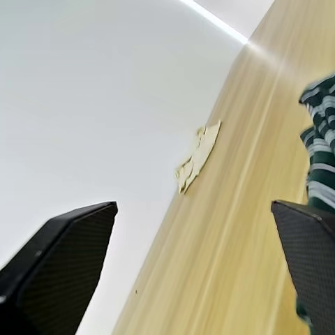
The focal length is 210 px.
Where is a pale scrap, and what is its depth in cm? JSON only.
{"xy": [195, 157], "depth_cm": 63.4}
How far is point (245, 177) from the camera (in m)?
0.324
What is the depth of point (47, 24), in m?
0.604
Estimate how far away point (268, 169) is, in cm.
27.7
